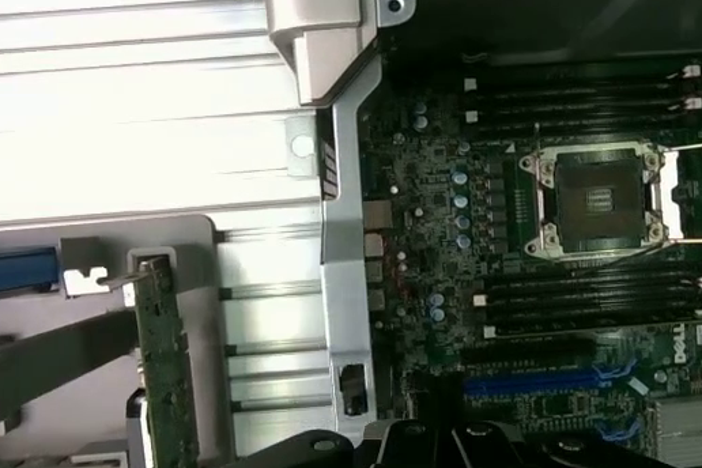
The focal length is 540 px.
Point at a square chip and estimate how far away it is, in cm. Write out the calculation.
Position in the image: (602, 193)
Edges: (598, 155), (602, 248)
Apparent size = √((602 - 598)² + (248 - 155)²) = 93 px
Real size ≈ 6.1 cm
Distance = focal length × real size / apparent size = 540 × 6.1 / 93 = 35.4 cm
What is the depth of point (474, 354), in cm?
35.4
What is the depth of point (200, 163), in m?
0.369
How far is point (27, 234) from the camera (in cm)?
36.2
